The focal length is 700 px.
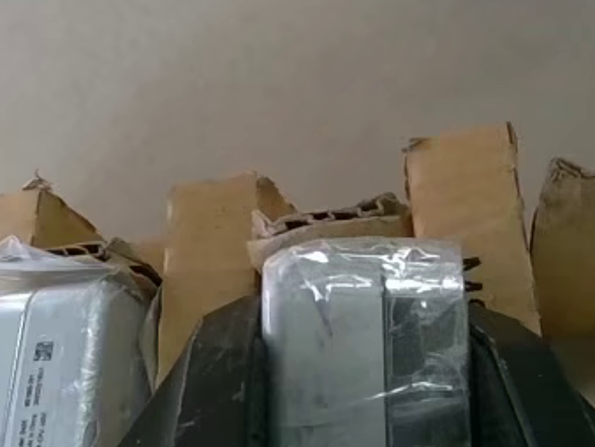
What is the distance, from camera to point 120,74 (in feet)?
0.635

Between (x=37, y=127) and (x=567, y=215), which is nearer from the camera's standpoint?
(x=567, y=215)

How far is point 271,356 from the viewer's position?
0.258 ft

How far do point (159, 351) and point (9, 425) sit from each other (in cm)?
2.6

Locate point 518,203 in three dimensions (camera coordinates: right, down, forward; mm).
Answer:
(34, -3, 108)

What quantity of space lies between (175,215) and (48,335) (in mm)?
32

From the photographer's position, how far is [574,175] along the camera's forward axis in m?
0.099

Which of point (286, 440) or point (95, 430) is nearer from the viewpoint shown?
point (286, 440)

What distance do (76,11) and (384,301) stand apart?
0.166 m

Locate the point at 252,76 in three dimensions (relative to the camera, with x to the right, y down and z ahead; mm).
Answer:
(-12, -38, 181)

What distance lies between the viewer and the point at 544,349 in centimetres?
7.7

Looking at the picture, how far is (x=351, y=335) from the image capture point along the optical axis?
0.256ft

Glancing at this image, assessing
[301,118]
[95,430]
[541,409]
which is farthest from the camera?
[301,118]

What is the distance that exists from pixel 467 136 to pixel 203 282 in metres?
0.050

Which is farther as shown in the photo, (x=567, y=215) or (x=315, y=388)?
(x=567, y=215)

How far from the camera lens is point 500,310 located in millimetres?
101

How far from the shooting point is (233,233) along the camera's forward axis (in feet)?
0.396

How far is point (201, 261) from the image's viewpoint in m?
0.120

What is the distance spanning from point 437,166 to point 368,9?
79mm

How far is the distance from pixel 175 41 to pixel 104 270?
0.099 metres

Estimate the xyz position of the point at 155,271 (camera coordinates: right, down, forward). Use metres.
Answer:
(-0.025, 0.009, 0.123)

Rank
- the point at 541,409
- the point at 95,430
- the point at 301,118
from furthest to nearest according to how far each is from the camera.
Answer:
the point at 301,118, the point at 95,430, the point at 541,409

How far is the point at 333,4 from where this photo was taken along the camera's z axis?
0.605 ft
